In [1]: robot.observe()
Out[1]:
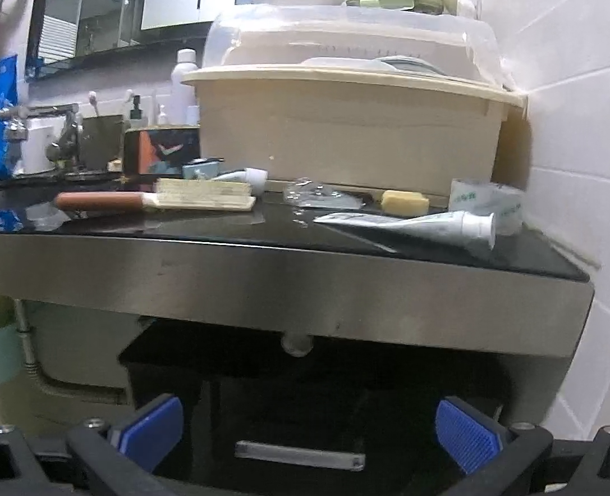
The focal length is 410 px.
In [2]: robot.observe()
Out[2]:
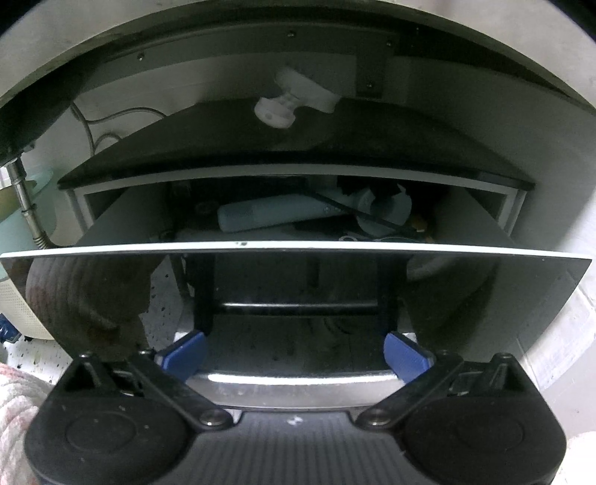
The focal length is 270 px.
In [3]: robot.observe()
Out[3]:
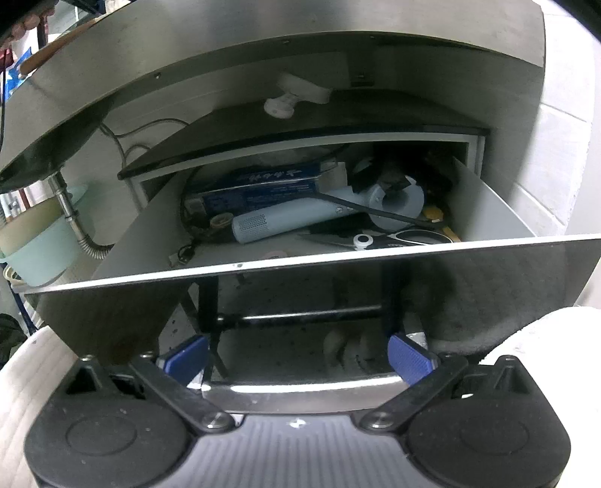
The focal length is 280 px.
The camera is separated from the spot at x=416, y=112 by 28.3 cm.
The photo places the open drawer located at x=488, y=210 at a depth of 22.9 cm.
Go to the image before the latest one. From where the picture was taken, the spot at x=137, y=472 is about 3.6 cm away.
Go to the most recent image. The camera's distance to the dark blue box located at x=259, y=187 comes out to 36.4 cm.
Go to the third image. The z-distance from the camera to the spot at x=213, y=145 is 27.5 cm.
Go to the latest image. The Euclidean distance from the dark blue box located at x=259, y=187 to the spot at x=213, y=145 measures 10.1 cm.
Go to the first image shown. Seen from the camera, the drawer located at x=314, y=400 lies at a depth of 44.0 cm.
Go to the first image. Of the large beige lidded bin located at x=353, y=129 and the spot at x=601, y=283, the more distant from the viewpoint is the large beige lidded bin located at x=353, y=129.
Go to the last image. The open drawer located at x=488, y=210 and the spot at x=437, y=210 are 10.5 cm apart.
